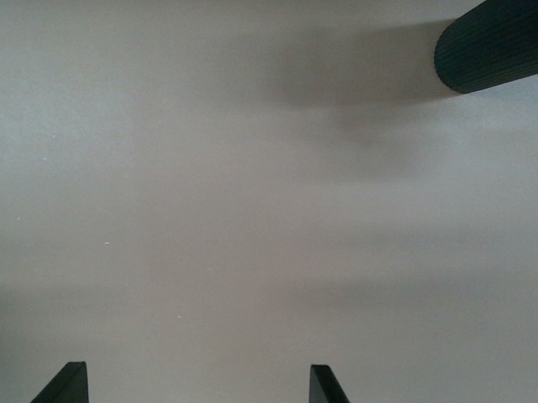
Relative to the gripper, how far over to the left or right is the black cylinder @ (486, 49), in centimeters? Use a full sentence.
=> Taken left-right from the claw, the black cylinder @ (486, 49) is located 28.1 cm to the right.
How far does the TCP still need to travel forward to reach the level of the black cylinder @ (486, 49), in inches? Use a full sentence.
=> Along where the gripper points, the separation between its tips and the black cylinder @ (486, 49) is 9.8 in.
